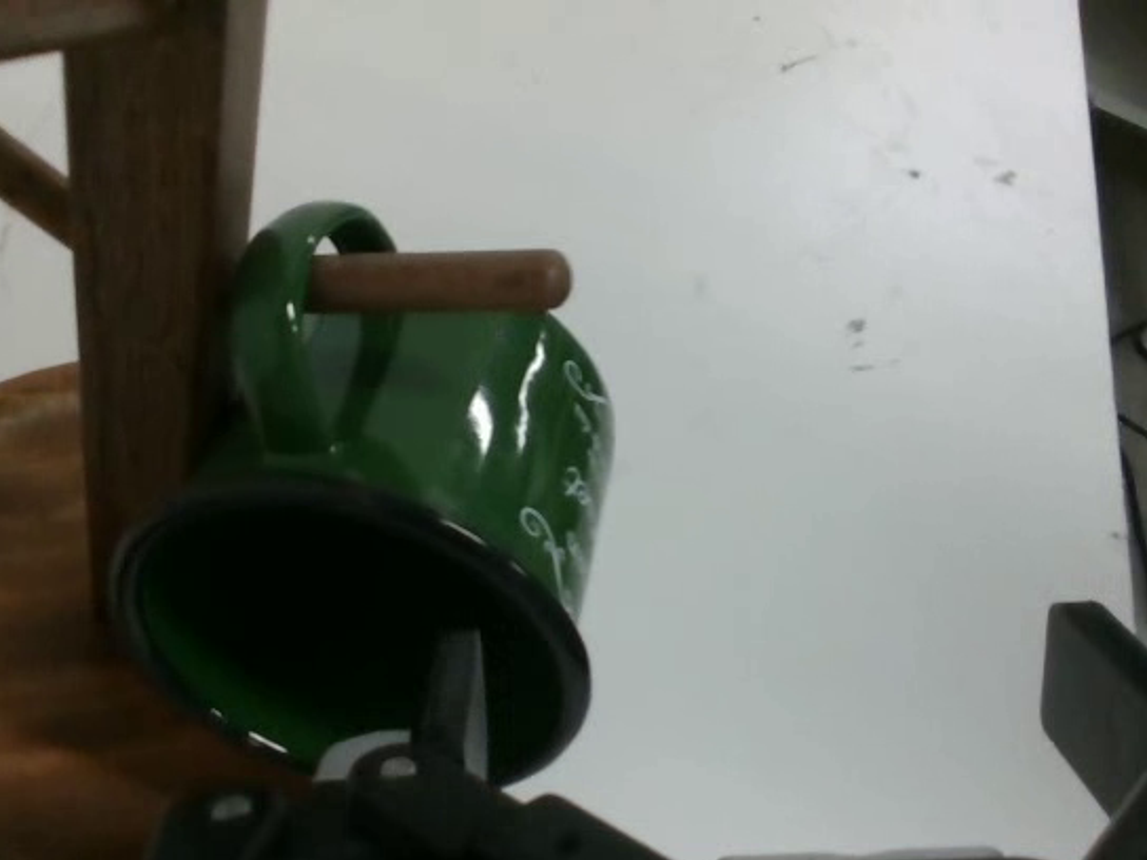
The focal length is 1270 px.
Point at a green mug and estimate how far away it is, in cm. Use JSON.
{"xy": [395, 494], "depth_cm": 21.1}
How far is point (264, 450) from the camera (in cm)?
22.0
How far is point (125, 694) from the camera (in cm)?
31.1
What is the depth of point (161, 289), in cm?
21.1
